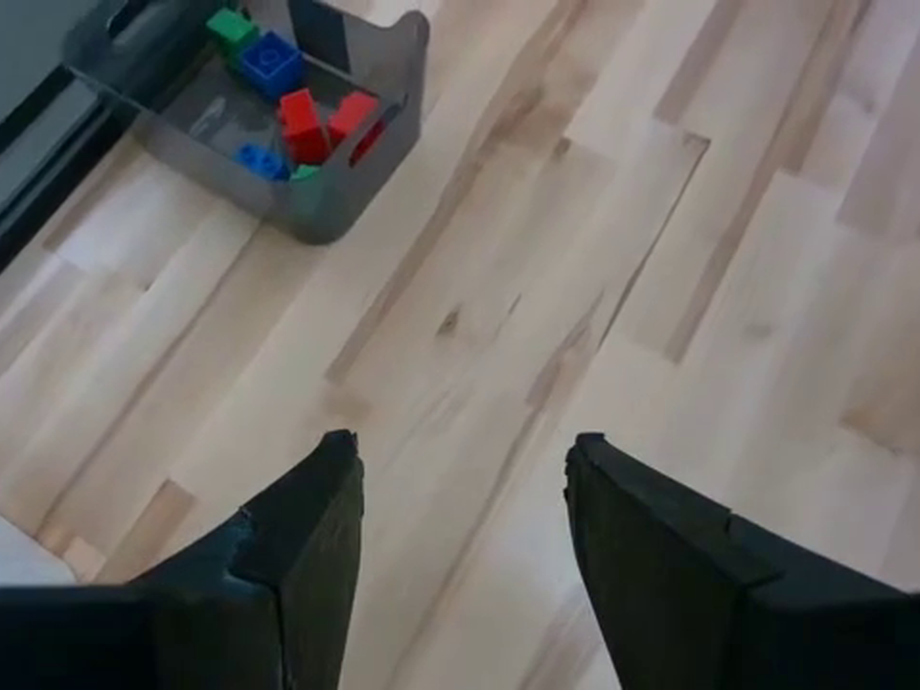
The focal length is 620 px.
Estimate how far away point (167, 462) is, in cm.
35.9
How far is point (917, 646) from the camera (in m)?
0.041
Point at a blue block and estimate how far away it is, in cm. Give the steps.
Position in the image: (271, 60)
Edge pixels: (254, 86), (294, 46)
Span in pixels = sqrt((294 - 254)^2 + (86 - 46)^2) = 57 px
Real span: about 3.9 cm
Distance from the camera = focal length * real span / span in pixels = 620 * 3.9 / 57 = 42.4 cm
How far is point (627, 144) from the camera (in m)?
0.411
